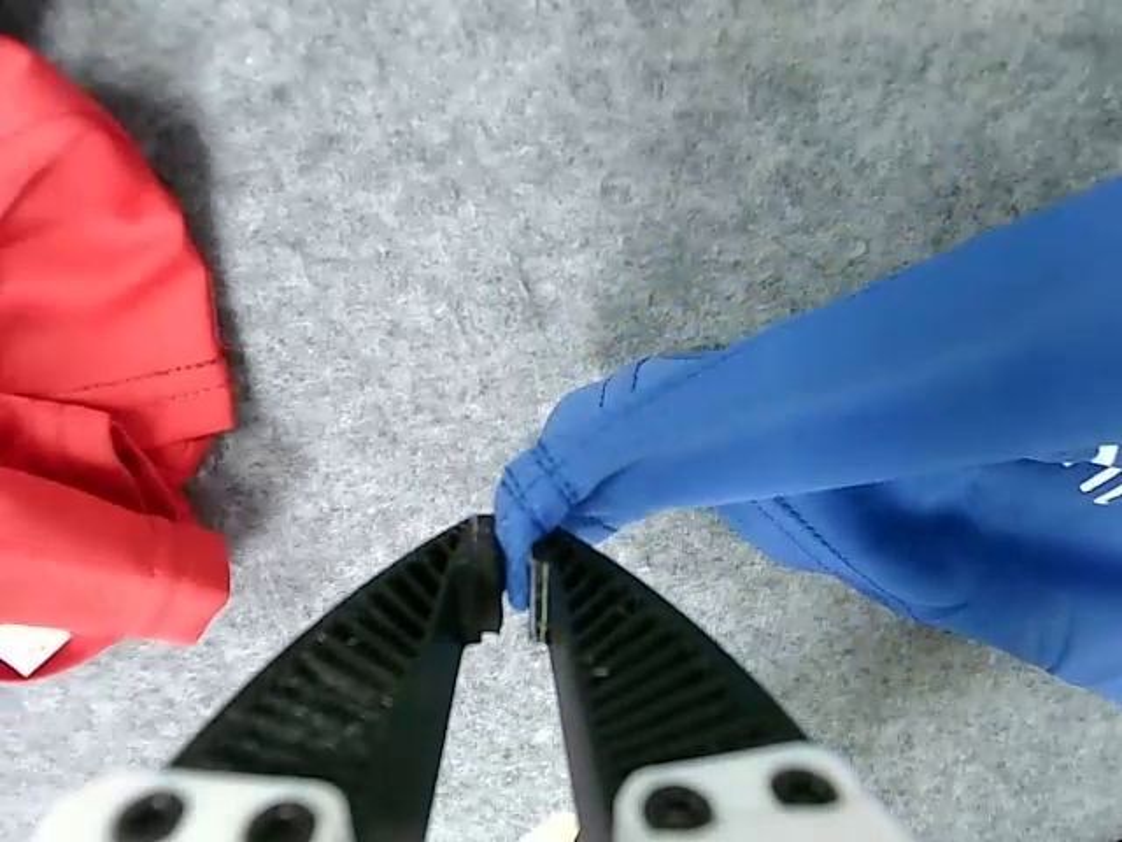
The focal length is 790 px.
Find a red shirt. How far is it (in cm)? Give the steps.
Pixel: (97, 404)
Endpoints: (118, 125), (118, 641)
Size in the image = 641 - 125 = 516 px
Physical size ≈ 11.9 cm
Depth = focal length * physical size / size in the image = 790 * 11.9 / 516 = 18.2 cm
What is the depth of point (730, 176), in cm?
18.0
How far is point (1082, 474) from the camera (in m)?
0.195
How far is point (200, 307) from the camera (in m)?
0.184
